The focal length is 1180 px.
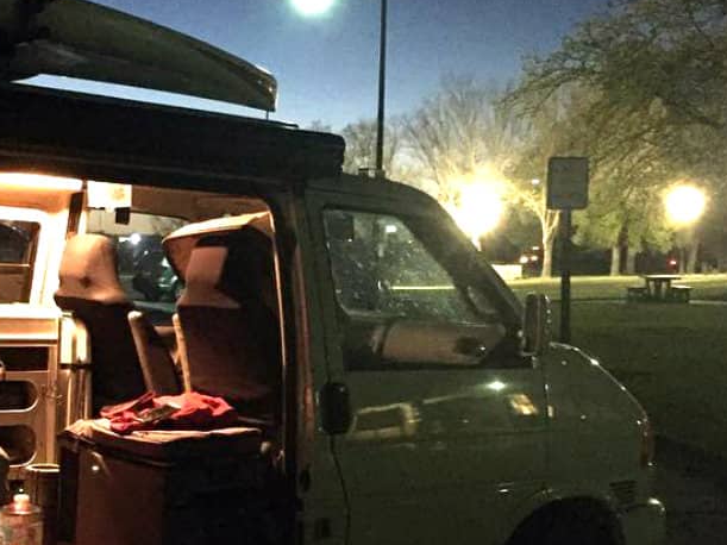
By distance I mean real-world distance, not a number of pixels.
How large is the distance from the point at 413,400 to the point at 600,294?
4111cm

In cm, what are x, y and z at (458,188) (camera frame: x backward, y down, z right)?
(-6489, -450, 512)

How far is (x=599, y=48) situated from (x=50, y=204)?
18.4 meters

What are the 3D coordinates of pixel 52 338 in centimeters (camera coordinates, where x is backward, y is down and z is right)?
(-552, 31, -147)

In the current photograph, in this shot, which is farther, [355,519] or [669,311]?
[669,311]

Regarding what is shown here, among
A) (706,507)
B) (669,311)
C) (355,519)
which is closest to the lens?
(355,519)

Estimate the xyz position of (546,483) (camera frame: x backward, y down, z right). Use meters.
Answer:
(-4.73, 0.84, 0.73)

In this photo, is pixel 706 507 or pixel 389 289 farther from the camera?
pixel 706 507

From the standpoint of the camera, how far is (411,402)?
4285 mm

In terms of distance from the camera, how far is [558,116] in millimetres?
33109

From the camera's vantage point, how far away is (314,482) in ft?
13.0

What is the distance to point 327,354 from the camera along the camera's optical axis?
4080 millimetres

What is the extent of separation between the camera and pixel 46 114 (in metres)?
3.39

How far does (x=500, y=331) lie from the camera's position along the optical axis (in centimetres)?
474

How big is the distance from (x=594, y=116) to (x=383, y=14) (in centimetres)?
446

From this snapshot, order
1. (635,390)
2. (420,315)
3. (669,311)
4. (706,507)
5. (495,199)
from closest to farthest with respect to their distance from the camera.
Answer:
(420,315)
(706,507)
(635,390)
(669,311)
(495,199)

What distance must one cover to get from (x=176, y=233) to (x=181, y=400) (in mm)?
974

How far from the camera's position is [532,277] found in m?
64.6

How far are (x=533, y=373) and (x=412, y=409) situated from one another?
2.34ft

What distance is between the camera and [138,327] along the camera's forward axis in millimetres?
5126

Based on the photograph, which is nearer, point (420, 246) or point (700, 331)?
point (420, 246)

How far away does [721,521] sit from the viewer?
8574 mm

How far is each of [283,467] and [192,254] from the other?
1245 millimetres
